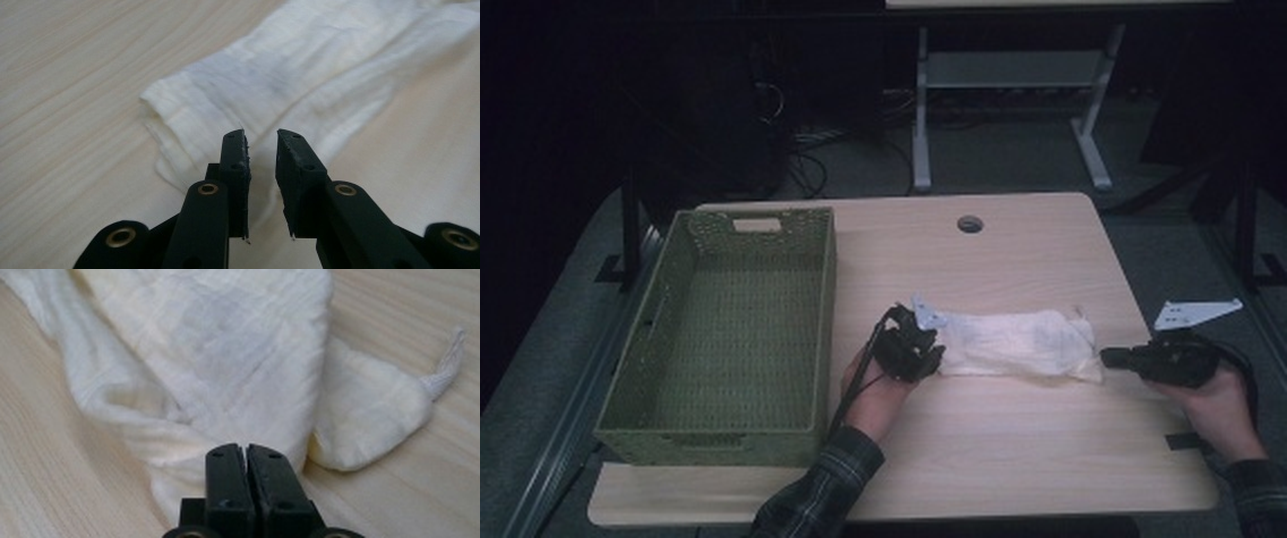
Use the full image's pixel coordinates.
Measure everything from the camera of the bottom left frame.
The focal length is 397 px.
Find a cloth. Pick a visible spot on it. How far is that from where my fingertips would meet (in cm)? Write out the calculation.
Where the fingertips would meet: pixel (234, 470), depth ≈ 11.2 cm
Cloth: pixel (200, 330), depth ≈ 19.1 cm
Forward = object depth − fingertip depth = 19.1 − 11.2 = 7.9 cm
Right of the fingertips ≈ -1.0 cm
Down from the fingertips ≈ -6.3 cm
Distance = √(forward² + right² + down²) = √(7.9² + (-1.0)² + (-6.3)²) = 10.2 cm
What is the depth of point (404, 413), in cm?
15.3
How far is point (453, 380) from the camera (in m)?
0.159
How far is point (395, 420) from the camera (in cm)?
15.2
